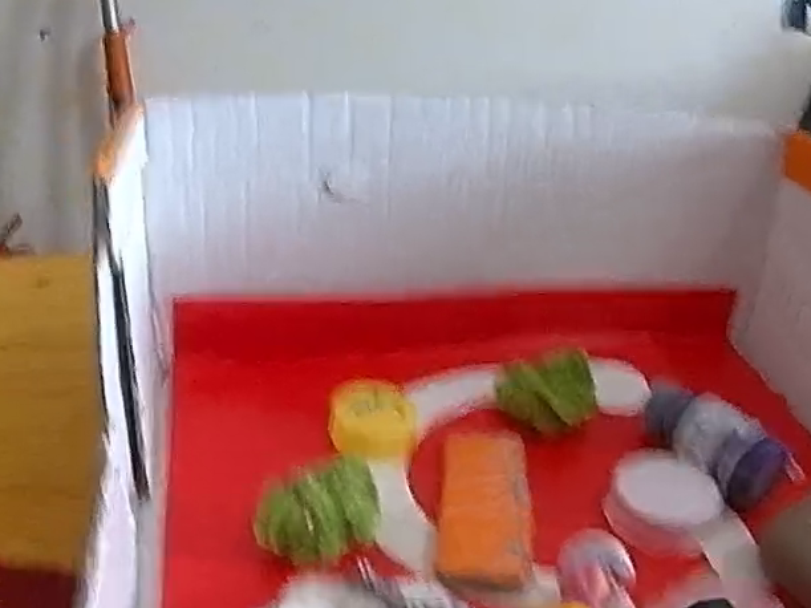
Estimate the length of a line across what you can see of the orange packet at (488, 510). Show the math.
Physical size ≈ 3.0 cm
Edge pixels: (437, 510), (532, 510)
Size in the image = 532 - 437 = 95 px
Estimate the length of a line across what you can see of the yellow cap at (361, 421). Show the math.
Physical size ≈ 3.1 cm
Edge pixels: (327, 421), (417, 421)
Size in the image = 417 - 327 = 90 px
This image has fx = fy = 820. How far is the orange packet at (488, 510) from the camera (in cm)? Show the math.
Distance from the camera = focal length × physical size / size in the image = 820 × 3.0 / 95 = 25.9 cm
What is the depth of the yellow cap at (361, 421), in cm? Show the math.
Distance from the camera = focal length × physical size / size in the image = 820 × 3.1 / 90 = 28.2 cm
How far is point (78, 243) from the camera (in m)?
1.357
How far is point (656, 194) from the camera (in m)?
0.319
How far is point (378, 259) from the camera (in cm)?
32.2
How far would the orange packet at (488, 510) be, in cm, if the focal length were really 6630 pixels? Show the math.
Distance from the camera = focal length × physical size / size in the image = 6630 × 3.0 / 95 = 209.4 cm
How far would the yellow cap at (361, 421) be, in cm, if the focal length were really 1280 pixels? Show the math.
Distance from the camera = focal length × physical size / size in the image = 1280 × 3.1 / 90 = 44.1 cm
